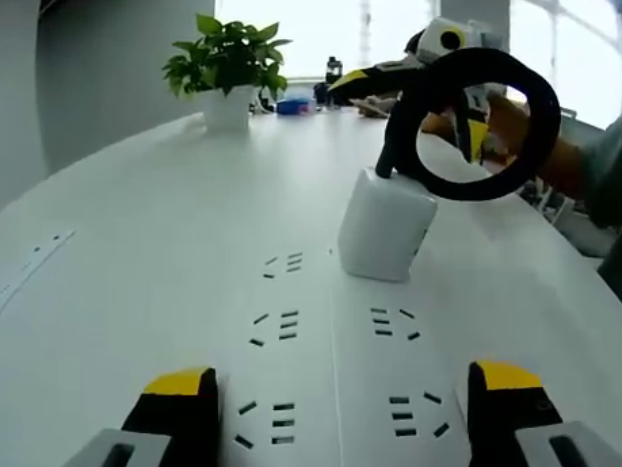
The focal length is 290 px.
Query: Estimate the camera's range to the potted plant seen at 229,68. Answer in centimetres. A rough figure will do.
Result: Its depth is about 63 cm.
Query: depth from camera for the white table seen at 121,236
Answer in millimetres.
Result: The depth is 248 mm.
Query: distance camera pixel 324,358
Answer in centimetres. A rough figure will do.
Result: It's 10 cm away.
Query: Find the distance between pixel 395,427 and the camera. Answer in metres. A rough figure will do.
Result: Its depth is about 0.07 m.
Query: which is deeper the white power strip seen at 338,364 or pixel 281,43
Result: I'd go with pixel 281,43.
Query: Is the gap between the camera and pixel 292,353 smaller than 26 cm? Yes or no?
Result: Yes
